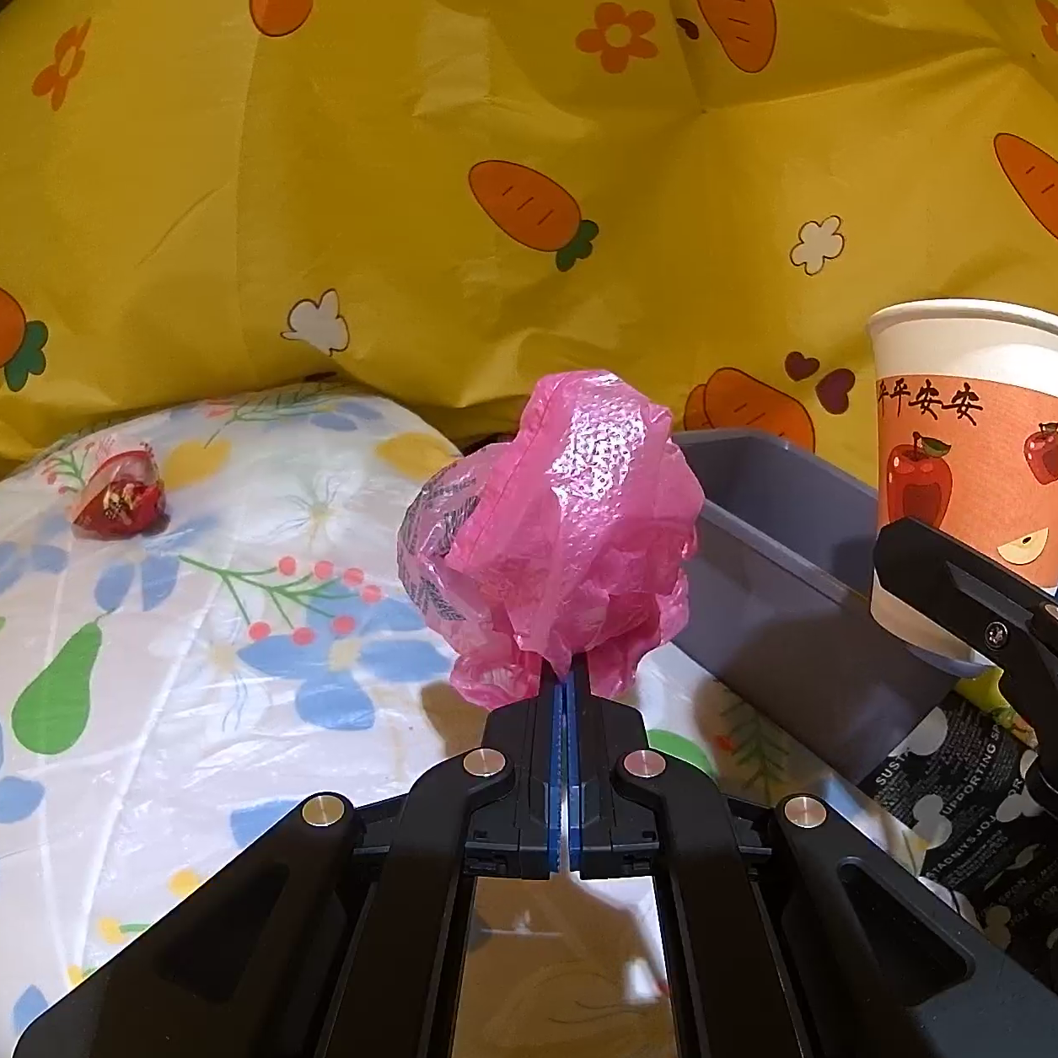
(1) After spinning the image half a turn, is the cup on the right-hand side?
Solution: no
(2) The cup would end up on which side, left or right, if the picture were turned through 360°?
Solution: right
